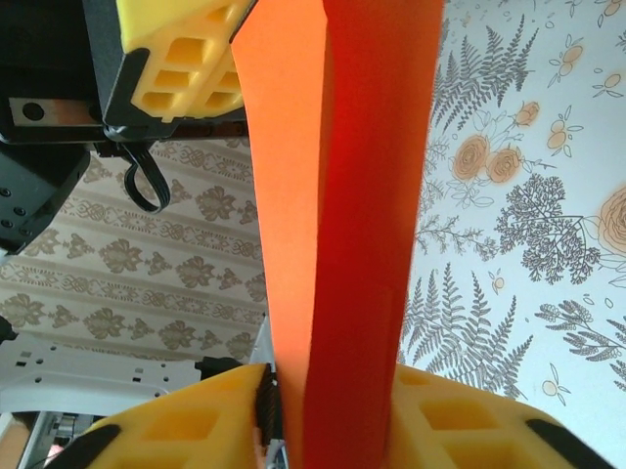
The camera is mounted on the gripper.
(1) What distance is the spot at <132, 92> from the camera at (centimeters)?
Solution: 10.8
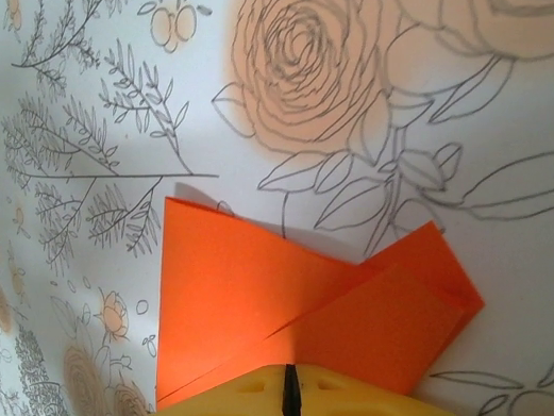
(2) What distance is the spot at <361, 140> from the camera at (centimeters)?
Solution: 7.6
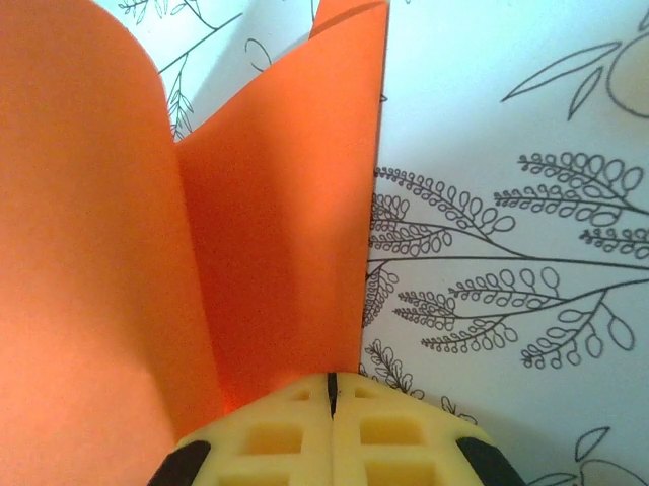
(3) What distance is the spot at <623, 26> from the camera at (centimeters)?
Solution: 4.9
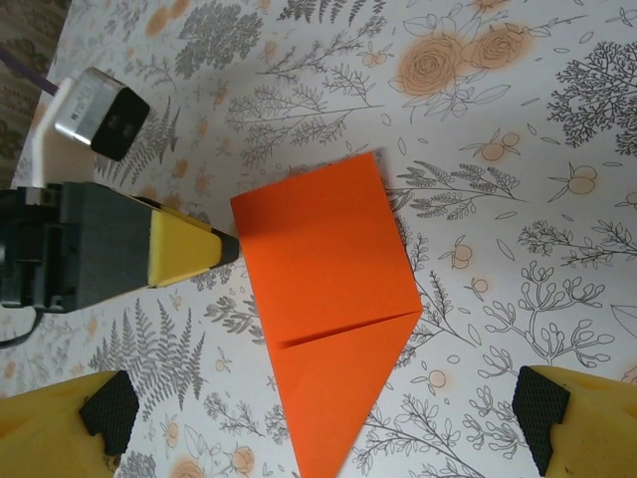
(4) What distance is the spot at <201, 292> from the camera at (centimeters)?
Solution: 31.6
